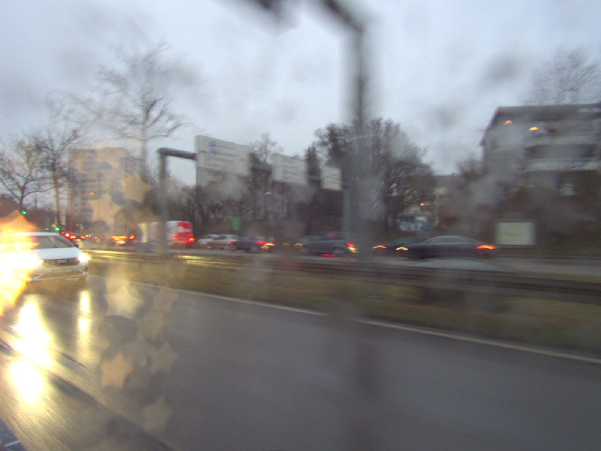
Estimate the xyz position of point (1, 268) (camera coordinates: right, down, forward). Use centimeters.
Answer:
(-906, 126, 1084)

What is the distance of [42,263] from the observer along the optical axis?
10762mm

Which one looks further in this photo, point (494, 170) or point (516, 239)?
point (494, 170)

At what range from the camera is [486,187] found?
38.7 metres

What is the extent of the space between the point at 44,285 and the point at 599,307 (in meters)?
13.4

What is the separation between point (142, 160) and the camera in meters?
19.0

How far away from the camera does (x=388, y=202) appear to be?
46.6 meters

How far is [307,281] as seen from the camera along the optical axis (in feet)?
35.9

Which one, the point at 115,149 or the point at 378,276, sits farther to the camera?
the point at 115,149

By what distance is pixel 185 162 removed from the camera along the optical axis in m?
22.6

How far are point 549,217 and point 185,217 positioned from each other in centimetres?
5325

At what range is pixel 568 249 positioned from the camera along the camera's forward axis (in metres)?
28.1

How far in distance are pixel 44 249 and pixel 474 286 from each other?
1183 cm

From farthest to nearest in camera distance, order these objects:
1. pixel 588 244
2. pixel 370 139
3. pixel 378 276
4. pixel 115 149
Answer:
pixel 588 244 → pixel 115 149 → pixel 370 139 → pixel 378 276

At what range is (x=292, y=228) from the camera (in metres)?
47.0

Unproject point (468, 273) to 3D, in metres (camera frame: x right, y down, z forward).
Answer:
(2.70, 0.74, 6.21)

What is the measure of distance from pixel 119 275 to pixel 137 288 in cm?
82

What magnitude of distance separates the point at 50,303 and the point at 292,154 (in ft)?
66.7

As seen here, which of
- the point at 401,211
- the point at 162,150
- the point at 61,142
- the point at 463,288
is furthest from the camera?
the point at 401,211

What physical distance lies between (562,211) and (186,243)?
31.3m

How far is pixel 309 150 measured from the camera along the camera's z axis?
98.1 ft

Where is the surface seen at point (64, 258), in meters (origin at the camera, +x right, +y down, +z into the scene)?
(-7.45, 1.01, 11.38)

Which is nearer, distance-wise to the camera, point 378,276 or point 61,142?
point 378,276
